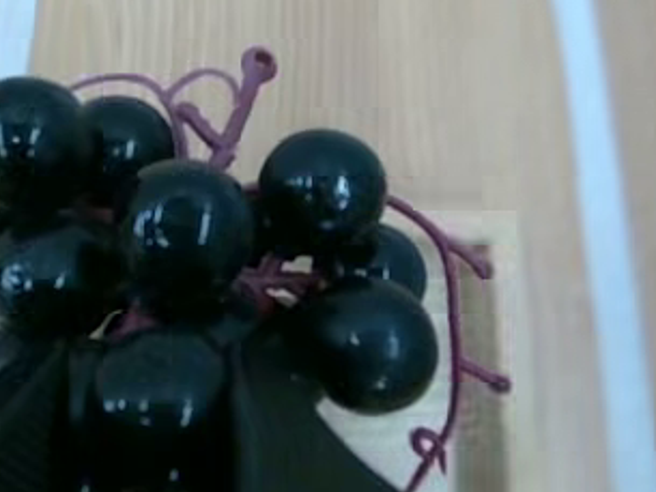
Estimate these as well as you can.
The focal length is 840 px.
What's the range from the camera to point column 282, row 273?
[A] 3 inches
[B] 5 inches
B
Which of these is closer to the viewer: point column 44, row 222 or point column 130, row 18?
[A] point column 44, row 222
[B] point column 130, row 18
A
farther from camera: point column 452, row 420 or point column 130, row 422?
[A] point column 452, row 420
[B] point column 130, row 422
A
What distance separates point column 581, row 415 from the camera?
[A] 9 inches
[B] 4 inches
A
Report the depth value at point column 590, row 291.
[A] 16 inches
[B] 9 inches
B
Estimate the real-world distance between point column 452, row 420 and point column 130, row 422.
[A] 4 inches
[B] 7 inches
A
